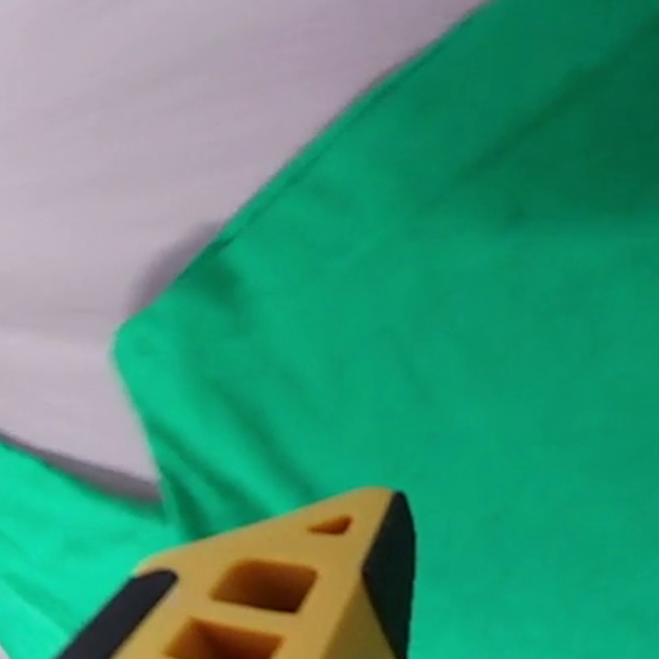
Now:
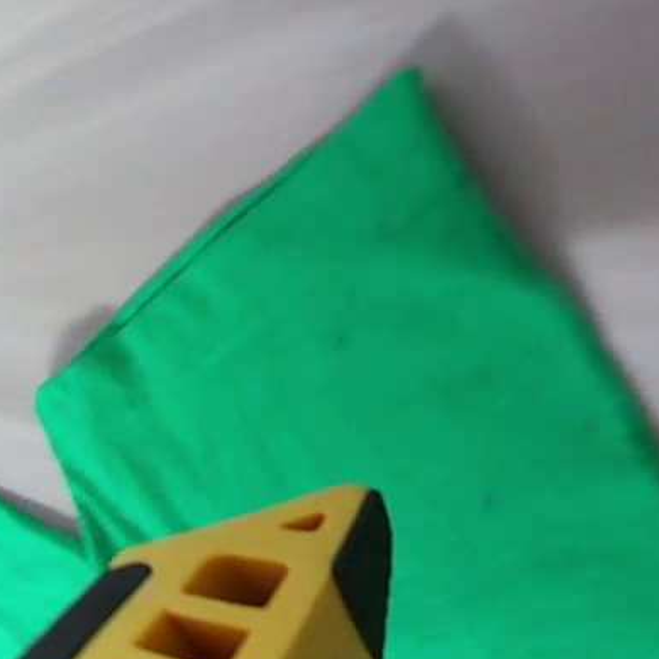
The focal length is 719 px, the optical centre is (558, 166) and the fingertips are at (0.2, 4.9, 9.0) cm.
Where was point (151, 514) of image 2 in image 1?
[253, 462]
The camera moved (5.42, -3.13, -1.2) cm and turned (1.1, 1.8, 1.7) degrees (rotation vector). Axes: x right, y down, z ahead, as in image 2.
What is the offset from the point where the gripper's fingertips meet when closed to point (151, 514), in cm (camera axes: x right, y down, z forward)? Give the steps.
In image 1: (253, 462)
Lens distortion: too large to triangulate
Depth ≈ 15.9 cm
Right of the camera ≈ -11.7 cm
Down from the camera ≈ 10.0 cm
From the fingertips = (right, down, depth) − fingertips = (-11.7, 10.0, 15.9) − (0.2, 4.9, 9.0) = (-11.9, 5.1, 6.9) cm
Between the fingers? no
